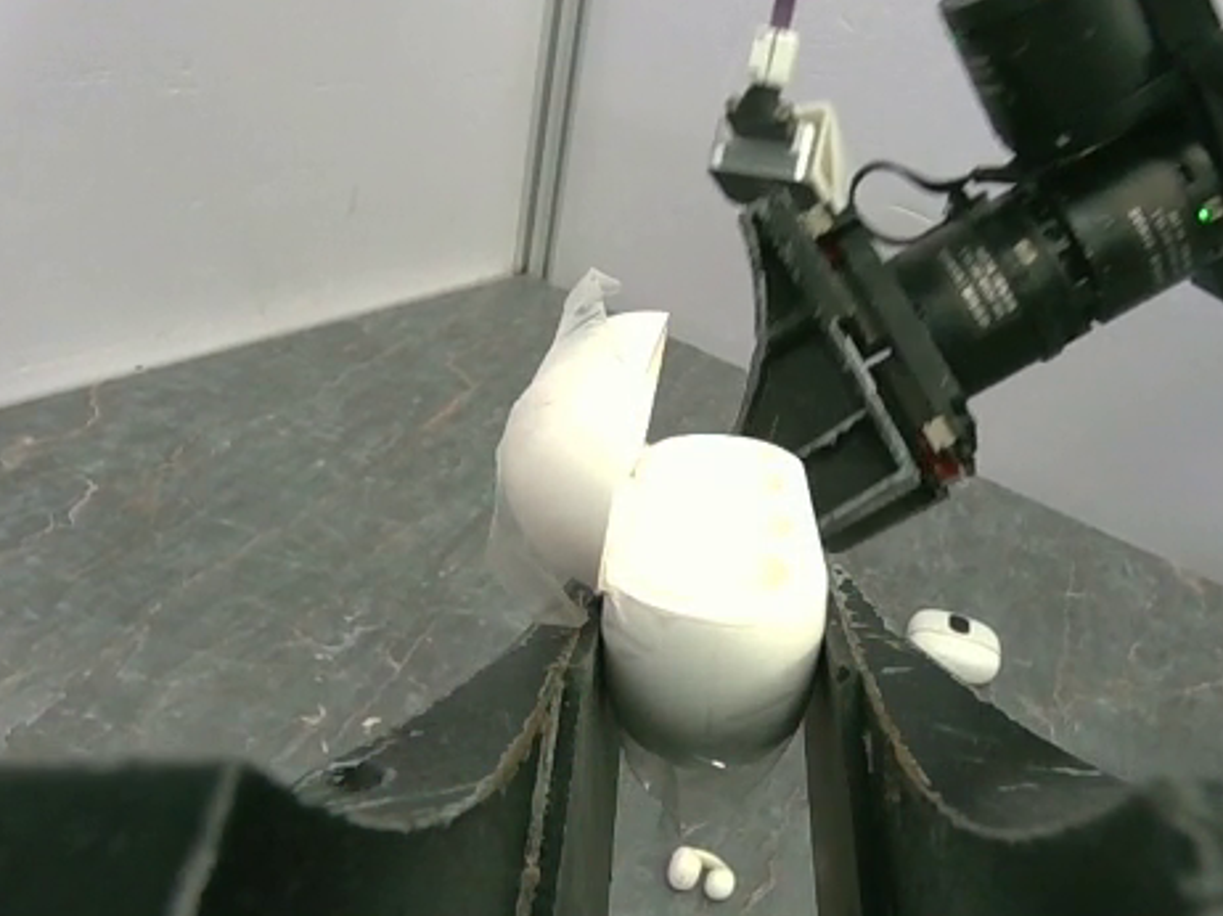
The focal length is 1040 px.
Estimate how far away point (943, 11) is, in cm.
29.4
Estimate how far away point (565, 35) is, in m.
0.93
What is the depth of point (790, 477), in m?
0.13
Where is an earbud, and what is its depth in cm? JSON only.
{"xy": [694, 864], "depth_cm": 42.9}
